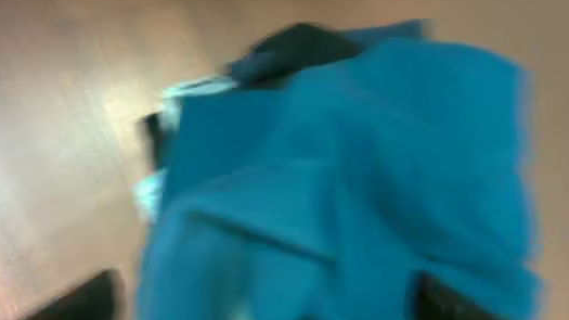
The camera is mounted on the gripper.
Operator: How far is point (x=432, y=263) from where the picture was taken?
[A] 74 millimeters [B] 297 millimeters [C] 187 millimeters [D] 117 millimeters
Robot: [C]
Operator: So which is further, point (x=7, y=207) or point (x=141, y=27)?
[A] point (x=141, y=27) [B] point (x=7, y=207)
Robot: [A]
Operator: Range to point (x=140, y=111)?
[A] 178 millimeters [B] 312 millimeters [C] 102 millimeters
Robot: [B]
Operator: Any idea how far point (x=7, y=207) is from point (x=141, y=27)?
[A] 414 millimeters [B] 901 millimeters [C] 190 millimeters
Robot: [C]
